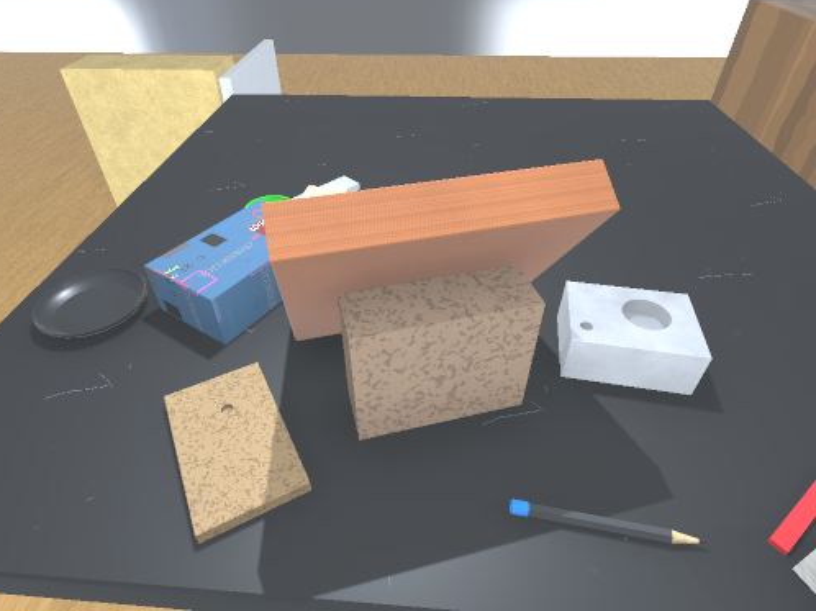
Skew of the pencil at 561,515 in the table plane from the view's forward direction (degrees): 79
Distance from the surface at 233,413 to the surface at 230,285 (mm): 98
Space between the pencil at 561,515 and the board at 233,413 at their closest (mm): 117
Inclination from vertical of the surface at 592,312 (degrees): 90
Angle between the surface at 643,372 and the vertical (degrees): 0
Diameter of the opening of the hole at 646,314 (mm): 33
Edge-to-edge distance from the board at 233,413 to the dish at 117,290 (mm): 95
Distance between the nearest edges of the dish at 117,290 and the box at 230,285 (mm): 11
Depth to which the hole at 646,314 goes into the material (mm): 13
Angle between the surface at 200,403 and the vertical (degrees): 90
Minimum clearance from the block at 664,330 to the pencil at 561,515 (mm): 105
